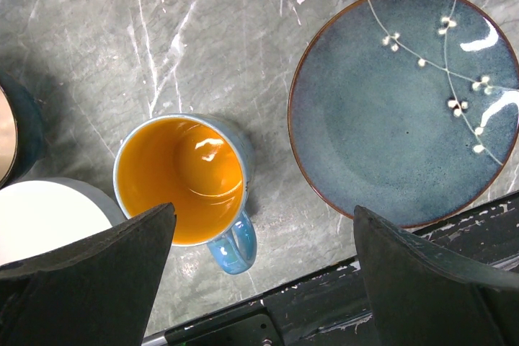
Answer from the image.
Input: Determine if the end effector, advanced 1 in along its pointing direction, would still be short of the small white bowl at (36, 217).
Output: Yes
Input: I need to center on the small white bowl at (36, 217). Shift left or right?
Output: Left
